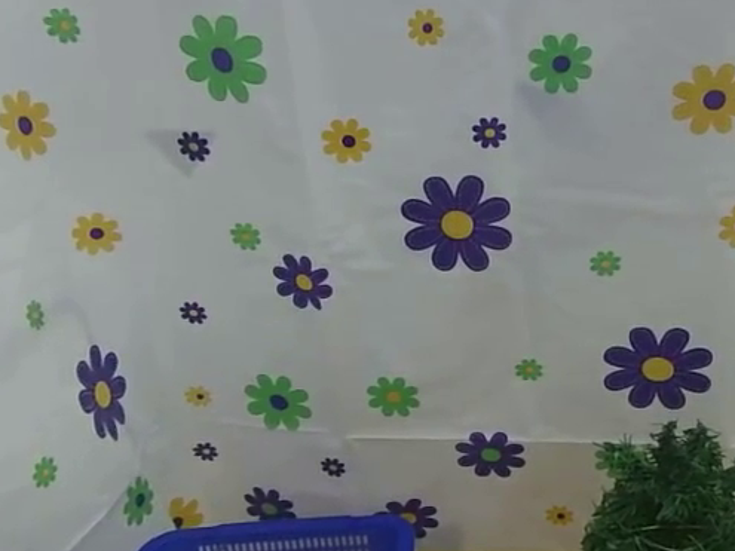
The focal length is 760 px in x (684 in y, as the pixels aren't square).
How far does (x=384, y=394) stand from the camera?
0.759m

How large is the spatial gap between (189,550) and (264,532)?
78 mm

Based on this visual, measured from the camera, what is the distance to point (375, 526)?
0.759 m

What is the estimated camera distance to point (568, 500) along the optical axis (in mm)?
756

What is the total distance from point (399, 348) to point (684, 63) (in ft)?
1.232

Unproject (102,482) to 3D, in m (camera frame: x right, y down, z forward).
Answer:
(-0.232, 0.208, 0.725)

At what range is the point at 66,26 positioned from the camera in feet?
2.300

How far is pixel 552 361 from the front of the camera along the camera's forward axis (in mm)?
689

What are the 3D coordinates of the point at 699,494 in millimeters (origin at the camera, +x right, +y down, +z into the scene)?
(230, 170, 488)

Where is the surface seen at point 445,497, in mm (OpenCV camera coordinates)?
(84, 267, 806)

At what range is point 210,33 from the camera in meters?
0.645

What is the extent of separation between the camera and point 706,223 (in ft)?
1.961

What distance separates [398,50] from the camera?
62.4 centimetres

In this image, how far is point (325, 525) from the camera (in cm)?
76.6
